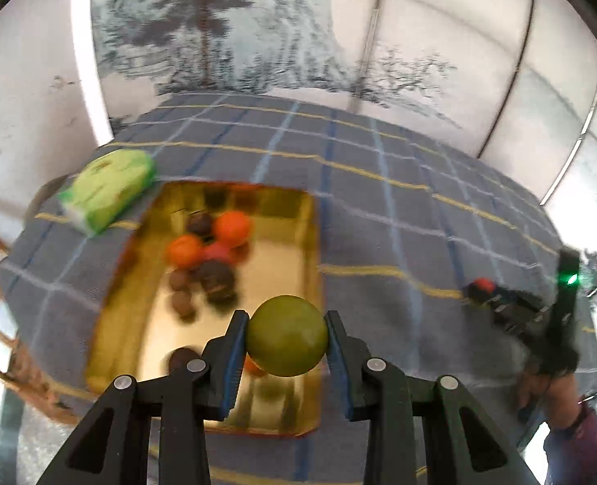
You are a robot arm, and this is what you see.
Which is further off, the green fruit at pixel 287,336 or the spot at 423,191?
spot at 423,191

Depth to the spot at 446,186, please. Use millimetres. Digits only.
445

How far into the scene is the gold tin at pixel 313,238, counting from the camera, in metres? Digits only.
0.250

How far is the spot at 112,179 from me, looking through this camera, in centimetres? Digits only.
25.2

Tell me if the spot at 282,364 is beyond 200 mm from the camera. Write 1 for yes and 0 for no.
0

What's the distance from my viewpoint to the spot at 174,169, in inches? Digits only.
13.9

